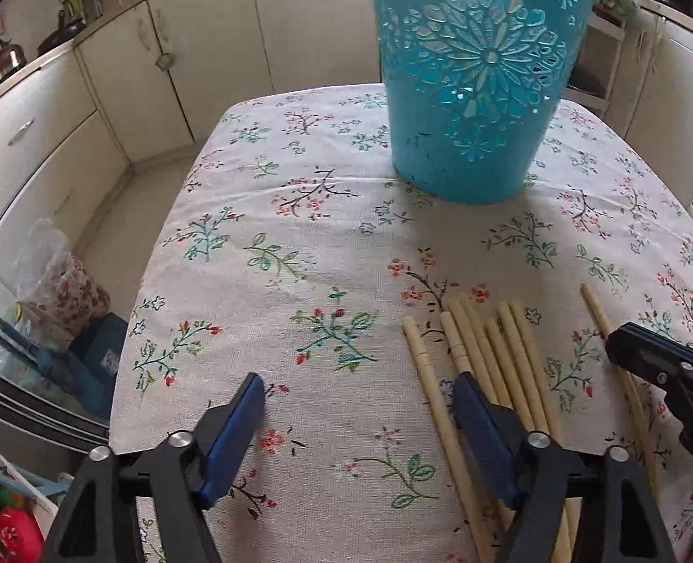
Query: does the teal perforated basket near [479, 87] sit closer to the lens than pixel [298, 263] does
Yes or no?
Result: yes
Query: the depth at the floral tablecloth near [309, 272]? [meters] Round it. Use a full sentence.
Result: In camera coordinates, the floral tablecloth near [309, 272] has a depth of 0.16 meters.
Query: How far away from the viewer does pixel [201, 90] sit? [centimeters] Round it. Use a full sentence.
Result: Relative to the camera, pixel [201, 90] sits at a depth of 87 centimeters.
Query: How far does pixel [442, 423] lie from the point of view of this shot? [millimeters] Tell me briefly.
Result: The camera is separated from pixel [442, 423] by 109 millimeters.
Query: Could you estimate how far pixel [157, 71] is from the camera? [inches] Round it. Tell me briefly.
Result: Pixel [157, 71] appears at a camera distance of 30 inches.
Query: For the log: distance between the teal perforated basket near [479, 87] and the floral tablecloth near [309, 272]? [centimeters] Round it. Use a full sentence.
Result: As the crow flies, the teal perforated basket near [479, 87] to the floral tablecloth near [309, 272] is 13 centimeters.
